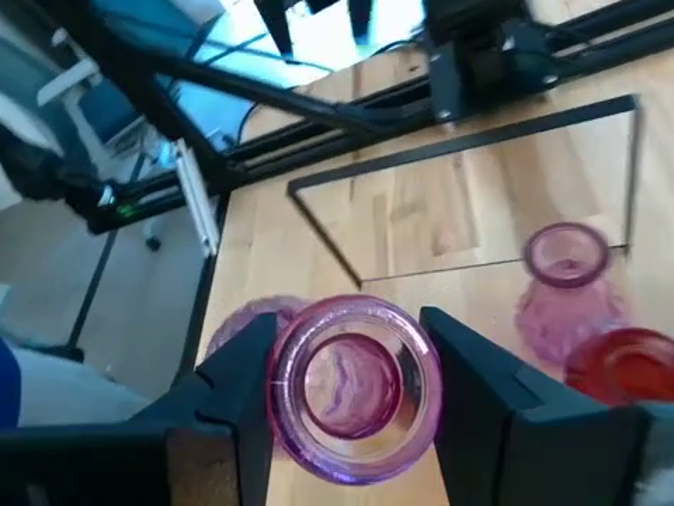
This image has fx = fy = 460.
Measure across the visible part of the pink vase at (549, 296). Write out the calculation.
Physical size ~ 5.1 cm
Edges: (519, 305), (606, 280)
Size in the image = sqrt((606 - 519)**2 + (305 - 280)**2) = 91 px
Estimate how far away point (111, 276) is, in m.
2.150
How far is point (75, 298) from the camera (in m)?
2.202
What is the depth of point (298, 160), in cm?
60.2
